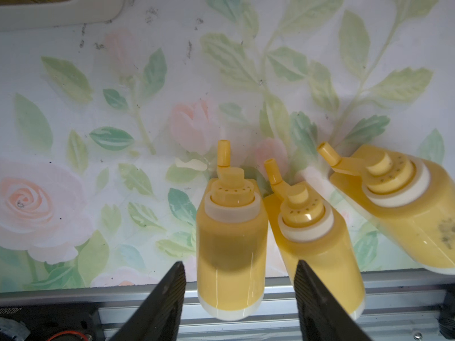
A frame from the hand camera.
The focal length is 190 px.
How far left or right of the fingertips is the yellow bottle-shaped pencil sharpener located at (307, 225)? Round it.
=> Right 4 cm.
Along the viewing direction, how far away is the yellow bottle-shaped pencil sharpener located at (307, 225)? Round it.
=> 11 cm.
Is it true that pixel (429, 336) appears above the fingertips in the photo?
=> No.
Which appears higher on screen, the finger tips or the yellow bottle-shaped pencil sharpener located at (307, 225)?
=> The yellow bottle-shaped pencil sharpener located at (307, 225).
